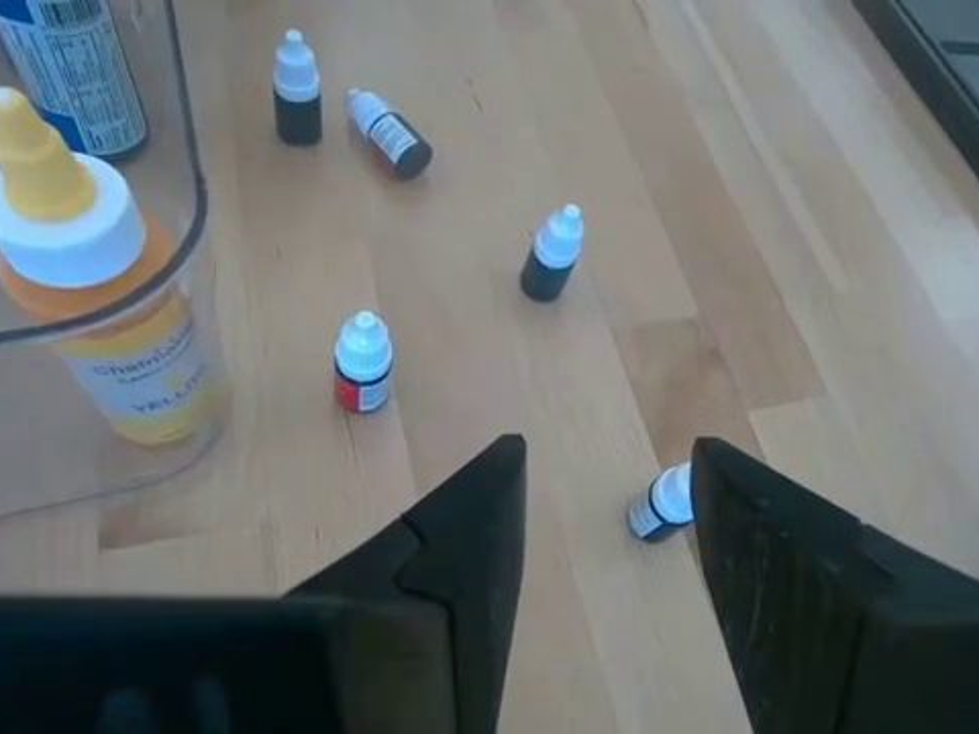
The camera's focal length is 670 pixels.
If the nozzle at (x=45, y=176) and the tiny bottle at (x=398, y=141) were lined up directly in front of the lens without changing how far each is from it, which would be at least partly hidden, the tiny bottle at (x=398, y=141) or the nozzle?

The tiny bottle.

If a point cloud filter discards everything beyond a cutoff distance, which of the tiny bottle at (x=398, y=141) or the nozzle could survive while the other is cut?

The nozzle.

If the white cap at (x=362, y=353) were shoved sideways into the nozzle, which side of the white cap at (x=362, y=353) would take the hit, left or right, as the camera sees it?

Left.

Is the nozzle inside a full-height crop that spans from the image's right edge to the gripper?

No.

